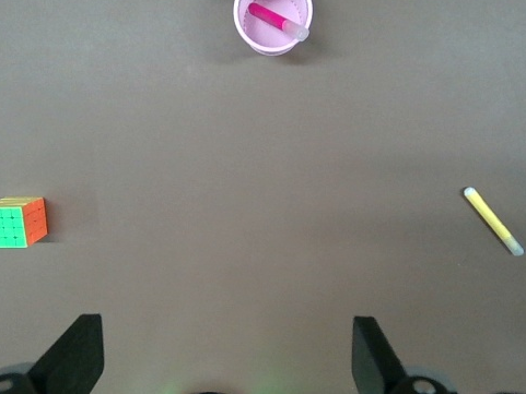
the pink marker at <293, 30> from gripper fingertips (m) = 0.40
